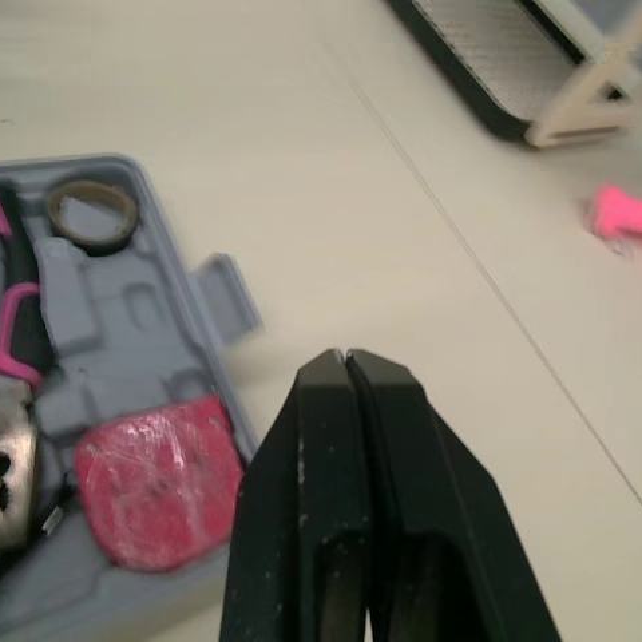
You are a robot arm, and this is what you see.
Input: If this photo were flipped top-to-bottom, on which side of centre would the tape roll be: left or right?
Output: Left.
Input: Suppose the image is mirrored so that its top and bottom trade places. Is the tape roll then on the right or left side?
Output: Left.
